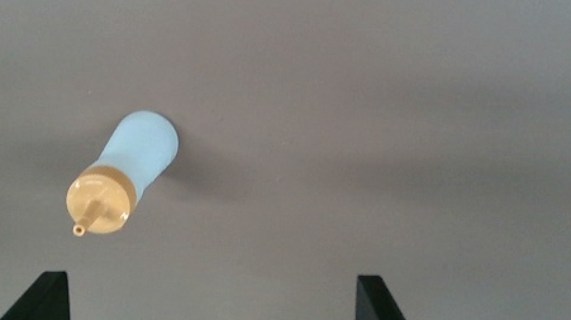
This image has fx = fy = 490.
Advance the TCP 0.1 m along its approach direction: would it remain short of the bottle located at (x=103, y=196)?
Yes
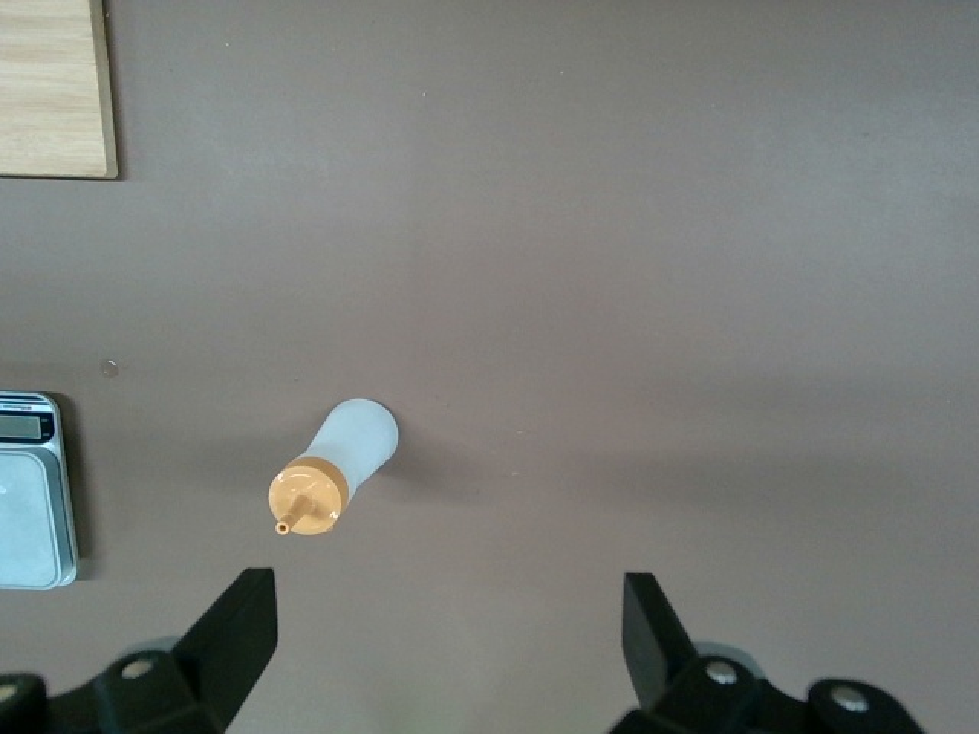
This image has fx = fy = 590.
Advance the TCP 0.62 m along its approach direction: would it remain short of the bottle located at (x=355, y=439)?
No
